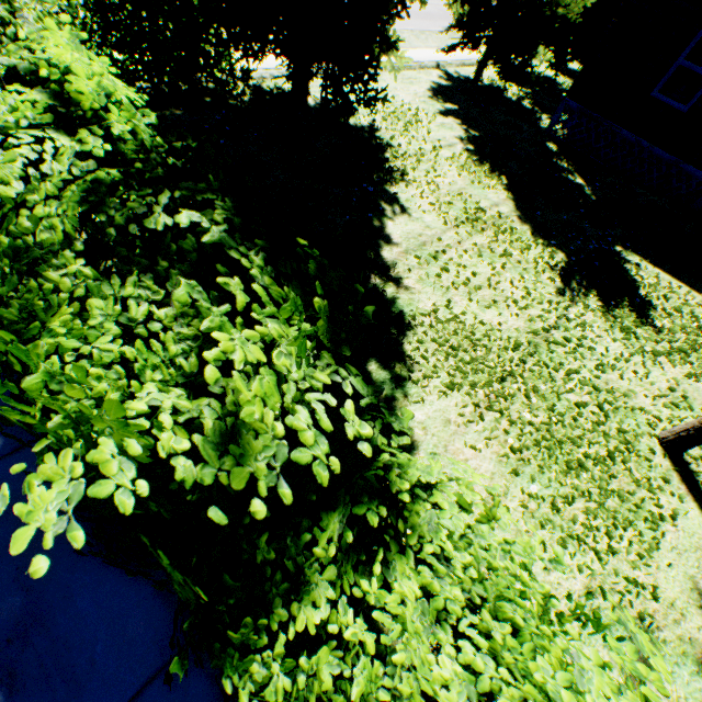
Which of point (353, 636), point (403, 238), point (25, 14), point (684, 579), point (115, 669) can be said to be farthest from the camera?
point (403, 238)

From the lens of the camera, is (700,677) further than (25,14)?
Yes

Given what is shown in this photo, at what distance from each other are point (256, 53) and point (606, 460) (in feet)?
30.9

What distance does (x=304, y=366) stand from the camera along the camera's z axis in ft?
5.22

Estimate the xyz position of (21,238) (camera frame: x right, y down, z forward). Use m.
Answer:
(-1.69, -0.58, 1.80)

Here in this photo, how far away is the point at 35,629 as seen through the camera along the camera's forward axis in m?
2.53

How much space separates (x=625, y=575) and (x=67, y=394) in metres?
5.32

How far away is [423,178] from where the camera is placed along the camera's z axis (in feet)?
26.5

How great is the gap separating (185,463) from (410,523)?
3.67 ft

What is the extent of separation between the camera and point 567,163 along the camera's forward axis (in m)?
10.7

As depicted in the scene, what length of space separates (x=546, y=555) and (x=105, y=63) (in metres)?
5.83

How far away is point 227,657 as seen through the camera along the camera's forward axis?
1406 mm

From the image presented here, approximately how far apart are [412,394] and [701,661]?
387 cm

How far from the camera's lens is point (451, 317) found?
555 cm

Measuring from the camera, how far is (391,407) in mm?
4387

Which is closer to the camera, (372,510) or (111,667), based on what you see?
(372,510)

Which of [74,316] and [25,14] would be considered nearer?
[74,316]

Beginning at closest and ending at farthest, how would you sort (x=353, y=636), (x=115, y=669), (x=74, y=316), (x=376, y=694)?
(x=376, y=694), (x=353, y=636), (x=74, y=316), (x=115, y=669)

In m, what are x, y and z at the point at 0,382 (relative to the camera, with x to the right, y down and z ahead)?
(-1.79, 0.16, 1.80)

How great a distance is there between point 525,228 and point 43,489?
8871mm

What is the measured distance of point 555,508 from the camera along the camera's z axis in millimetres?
4078

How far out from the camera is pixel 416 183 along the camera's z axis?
309 inches

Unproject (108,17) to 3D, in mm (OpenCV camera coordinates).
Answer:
(-3812, -5241, 5508)
